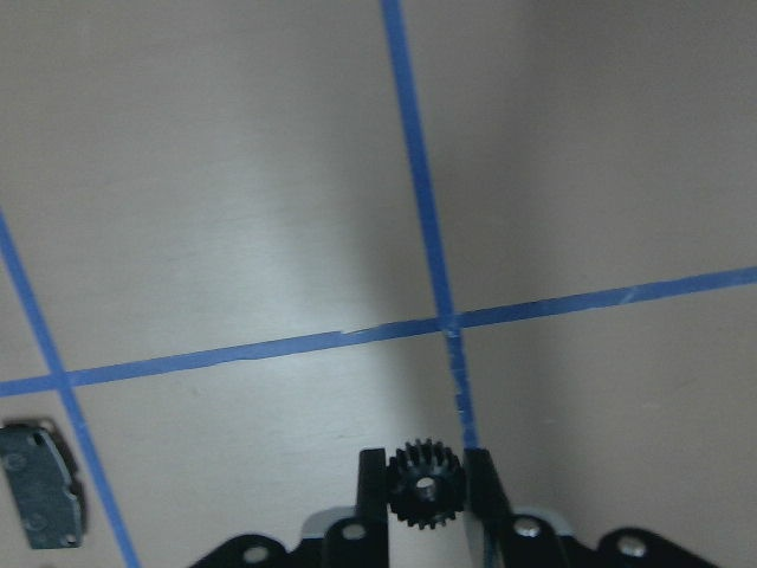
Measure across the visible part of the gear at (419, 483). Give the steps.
Real size ~ 2.0 cm
Opposite edges: (388, 483), (465, 483)
Size in pixels = 465 - 388 = 77 px
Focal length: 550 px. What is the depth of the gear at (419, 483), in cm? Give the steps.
Distance = focal length * real size / size in pixels = 550 * 2.0 / 77 = 14.3 cm
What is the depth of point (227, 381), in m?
0.333
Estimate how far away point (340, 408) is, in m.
0.337
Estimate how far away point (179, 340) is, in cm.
32.6
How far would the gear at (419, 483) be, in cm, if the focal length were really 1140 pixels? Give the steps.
Distance = focal length * real size / size in pixels = 1140 * 2.0 / 77 = 29.6 cm
